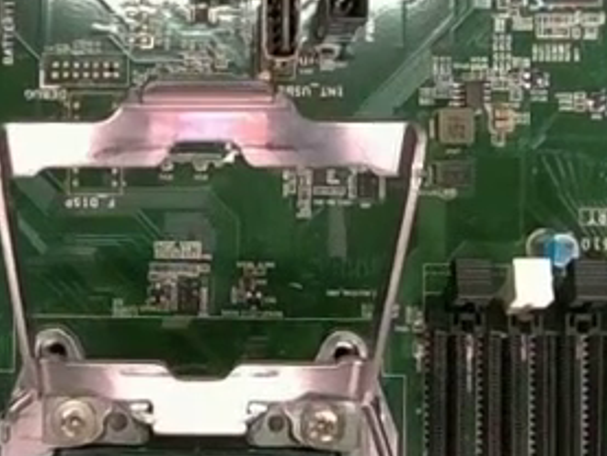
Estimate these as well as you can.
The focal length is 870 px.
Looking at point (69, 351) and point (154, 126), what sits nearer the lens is point (154, 126).
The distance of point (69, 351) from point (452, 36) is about 97 millimeters.
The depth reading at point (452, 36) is 176 millimeters.
